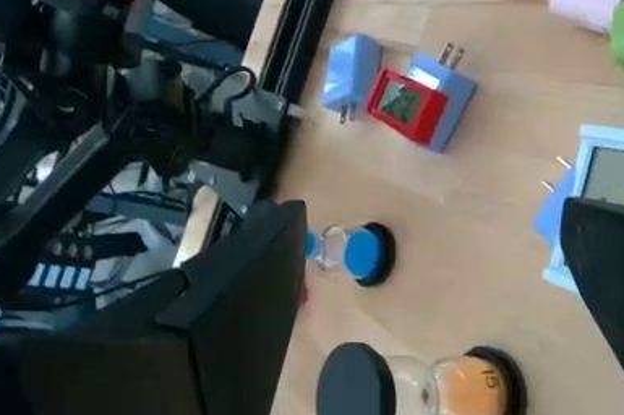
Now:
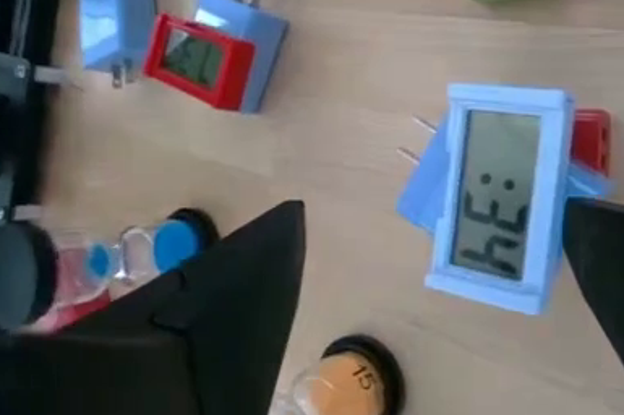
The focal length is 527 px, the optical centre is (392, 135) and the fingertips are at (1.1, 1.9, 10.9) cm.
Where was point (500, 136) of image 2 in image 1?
[617, 169]
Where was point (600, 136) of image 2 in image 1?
out of view
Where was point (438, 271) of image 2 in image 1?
[553, 268]
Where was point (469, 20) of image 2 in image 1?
out of view
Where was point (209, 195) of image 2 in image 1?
[393, 213]
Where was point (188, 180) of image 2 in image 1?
[379, 200]
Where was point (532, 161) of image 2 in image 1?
out of view
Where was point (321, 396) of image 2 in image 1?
[454, 382]
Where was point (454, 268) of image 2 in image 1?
[565, 268]
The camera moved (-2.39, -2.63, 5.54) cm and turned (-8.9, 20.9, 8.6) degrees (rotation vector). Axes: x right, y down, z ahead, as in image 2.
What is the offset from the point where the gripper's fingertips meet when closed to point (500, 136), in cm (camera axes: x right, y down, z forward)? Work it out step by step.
Match in image 1: (617, 169)
Lens distortion: small
With the camera's turn undone = (617, 169) rotated by (8.9, -20.9, -8.6) degrees = (410, 69)
Parallax in x = 410 - 500 = -90 px
Pixels from centre = 410 - 392 = 18 px
Depth = (focal length * move right - pixels from centre * move ahead) / parallax = (527 * (-2.39) - 18 * 5.54) / (-90) = (-1259.53 - 99.72) / (-90) = -1359.25 / (-90) = 15.1 cm
Right of the camera = (x - centre x) * depth / focal length = (500 - 392) * 15.1 / 527 = 3.1 cm
Down from the camera = (y - centre y) * depth / focal length = (136 - 135) * 15.1 / 527 = 0.0 cm
Offset = (right, down, depth) - fingertips = (3.1, 0.0, 15.1) - (1.1, 1.9, 10.9) = (2.0, -1.9, 4.2) cm
Between the fingers? no
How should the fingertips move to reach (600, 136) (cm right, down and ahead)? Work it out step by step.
Match in image 1: out of view, so can't triangulate
Depth ~ 17.8 cm
Right of the camera = (x - centre x) * depth / focal length = (600 - 392) * 17.8 / 527 = 7.0 cm
Down from the camera = (y - centre y) * depth / focal length = (136 - 135) * 17.8 / 527 = 0.0 cm
Offset = (right, down, depth) - fingertips = (7.0, 0.0, 17.8) - (1.1, 1.9, 10.9) = (5.9, -1.9, 6.9) cm
Between the fingers? no
